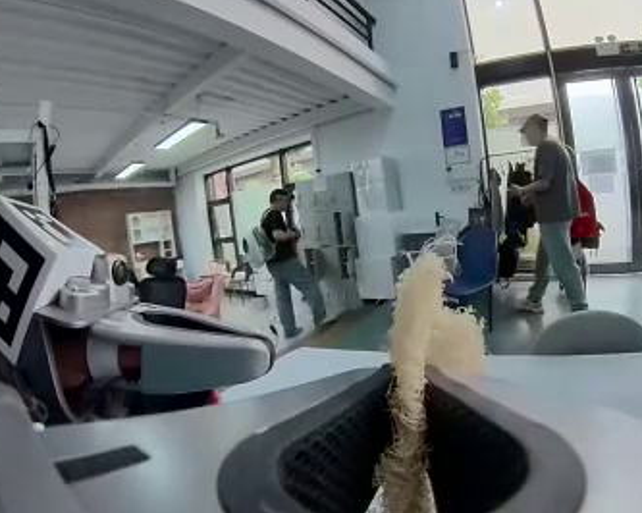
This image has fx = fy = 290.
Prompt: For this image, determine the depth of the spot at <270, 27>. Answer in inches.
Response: roughly 70.4 in

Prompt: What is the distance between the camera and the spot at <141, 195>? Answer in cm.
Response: roughly 544.9 cm

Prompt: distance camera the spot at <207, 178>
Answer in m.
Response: roughly 5.644 m

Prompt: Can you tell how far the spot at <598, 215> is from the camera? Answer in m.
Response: roughly 2.301 m

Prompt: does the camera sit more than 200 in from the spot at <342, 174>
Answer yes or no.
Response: no

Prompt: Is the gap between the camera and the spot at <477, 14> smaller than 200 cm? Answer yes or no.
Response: no

